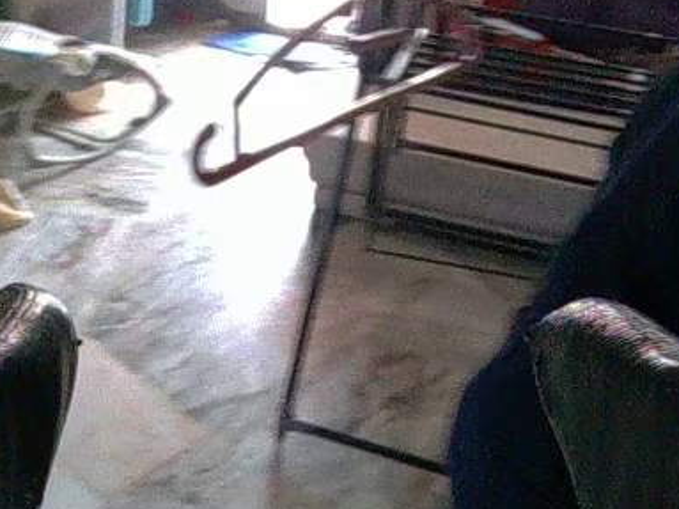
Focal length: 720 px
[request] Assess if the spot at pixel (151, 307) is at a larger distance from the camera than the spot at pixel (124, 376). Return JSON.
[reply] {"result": true}
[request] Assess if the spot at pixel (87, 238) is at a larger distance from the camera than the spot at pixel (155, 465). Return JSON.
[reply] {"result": true}
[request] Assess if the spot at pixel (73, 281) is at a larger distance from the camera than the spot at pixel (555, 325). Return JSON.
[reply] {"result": true}
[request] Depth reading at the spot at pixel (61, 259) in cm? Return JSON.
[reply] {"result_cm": 138}
